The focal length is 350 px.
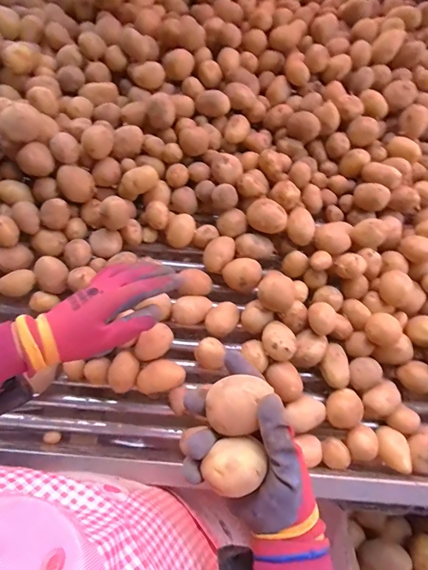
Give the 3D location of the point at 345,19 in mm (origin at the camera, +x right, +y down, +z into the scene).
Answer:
(255, -515, 678)

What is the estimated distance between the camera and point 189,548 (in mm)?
346

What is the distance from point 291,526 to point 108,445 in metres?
0.289

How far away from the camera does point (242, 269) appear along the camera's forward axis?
1.674 ft

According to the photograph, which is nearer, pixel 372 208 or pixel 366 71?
pixel 372 208

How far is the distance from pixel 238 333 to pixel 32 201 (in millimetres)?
380

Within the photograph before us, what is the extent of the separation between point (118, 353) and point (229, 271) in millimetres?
197

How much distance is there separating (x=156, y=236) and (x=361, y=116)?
39.6cm

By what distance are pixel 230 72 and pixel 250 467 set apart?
621 mm

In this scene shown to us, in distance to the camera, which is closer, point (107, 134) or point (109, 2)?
point (107, 134)

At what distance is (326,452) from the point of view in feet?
1.477

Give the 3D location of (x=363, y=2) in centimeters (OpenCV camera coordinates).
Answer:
(28.1, -53.2, 65.9)

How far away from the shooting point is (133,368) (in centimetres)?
48.1

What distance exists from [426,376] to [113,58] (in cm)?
71.3

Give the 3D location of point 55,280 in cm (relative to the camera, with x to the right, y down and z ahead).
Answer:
(-22.9, -0.6, 50.5)

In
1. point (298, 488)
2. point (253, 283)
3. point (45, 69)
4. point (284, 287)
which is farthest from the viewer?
point (45, 69)

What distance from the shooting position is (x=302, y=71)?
0.617m

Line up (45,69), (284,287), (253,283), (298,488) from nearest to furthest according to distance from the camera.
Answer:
(298,488), (284,287), (253,283), (45,69)

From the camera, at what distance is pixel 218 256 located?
1.707ft

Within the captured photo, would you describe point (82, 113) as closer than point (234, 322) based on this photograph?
No

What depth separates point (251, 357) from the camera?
1.561 ft

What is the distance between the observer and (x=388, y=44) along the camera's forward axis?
61.5 cm

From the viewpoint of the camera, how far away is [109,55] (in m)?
0.610
